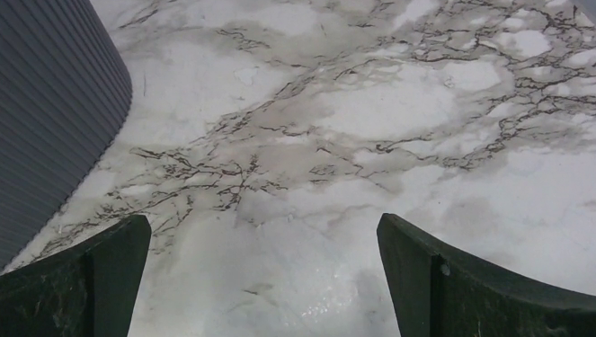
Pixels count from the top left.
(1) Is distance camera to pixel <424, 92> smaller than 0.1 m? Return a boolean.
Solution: False
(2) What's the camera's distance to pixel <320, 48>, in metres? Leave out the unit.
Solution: 0.258
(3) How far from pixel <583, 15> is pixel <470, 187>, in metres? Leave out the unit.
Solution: 0.149
